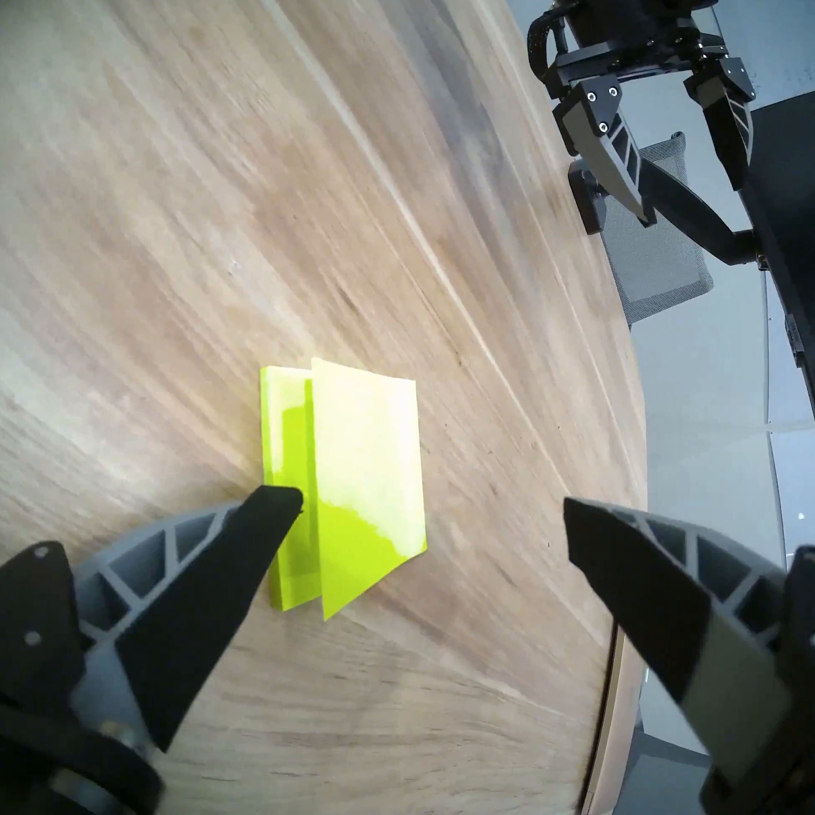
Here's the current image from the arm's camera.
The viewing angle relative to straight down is 52 degrees.
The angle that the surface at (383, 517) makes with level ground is 8 degrees.
